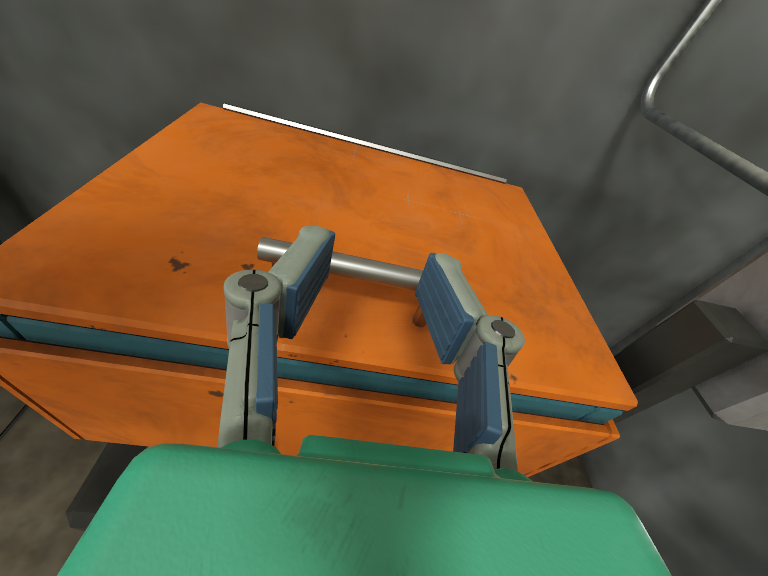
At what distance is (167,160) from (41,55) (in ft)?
1.87

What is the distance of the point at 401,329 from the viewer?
222 millimetres

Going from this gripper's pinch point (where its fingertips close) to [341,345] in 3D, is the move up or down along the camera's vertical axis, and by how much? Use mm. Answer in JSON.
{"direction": "down", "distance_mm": 41}

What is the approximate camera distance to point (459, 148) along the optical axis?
2.125ft

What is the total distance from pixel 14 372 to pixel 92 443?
0.92 m

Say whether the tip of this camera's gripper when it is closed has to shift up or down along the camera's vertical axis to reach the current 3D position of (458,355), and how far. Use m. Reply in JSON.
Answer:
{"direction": "down", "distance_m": 0.028}

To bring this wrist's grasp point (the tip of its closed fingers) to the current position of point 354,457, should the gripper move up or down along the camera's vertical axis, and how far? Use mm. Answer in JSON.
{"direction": "down", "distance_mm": 30}

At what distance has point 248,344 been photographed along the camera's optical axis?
0.07m

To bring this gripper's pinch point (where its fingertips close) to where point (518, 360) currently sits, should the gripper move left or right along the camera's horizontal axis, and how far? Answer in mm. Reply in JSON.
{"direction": "right", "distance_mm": 101}

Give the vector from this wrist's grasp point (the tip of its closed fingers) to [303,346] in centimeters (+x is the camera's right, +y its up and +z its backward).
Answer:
(-4.7, -4.1, -6.7)

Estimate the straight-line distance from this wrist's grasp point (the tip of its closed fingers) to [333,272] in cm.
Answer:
6.8

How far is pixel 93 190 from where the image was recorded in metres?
0.24

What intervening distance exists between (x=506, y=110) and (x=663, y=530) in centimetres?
117.9

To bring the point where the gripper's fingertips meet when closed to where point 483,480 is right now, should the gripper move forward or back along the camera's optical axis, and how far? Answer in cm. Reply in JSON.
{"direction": "back", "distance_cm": 8.2}

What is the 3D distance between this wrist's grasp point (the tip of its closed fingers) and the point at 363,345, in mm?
90

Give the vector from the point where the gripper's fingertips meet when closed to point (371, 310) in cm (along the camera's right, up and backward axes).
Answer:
(-0.6, -2.1, -10.0)

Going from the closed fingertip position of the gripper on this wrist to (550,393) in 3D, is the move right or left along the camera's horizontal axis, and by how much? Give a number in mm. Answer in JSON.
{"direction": "right", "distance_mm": 120}

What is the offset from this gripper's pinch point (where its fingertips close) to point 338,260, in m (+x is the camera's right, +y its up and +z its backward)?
(-0.024, 0.012, -0.060)

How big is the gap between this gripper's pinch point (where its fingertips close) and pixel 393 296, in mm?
116

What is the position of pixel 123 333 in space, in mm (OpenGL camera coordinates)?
(-157, -27, -189)
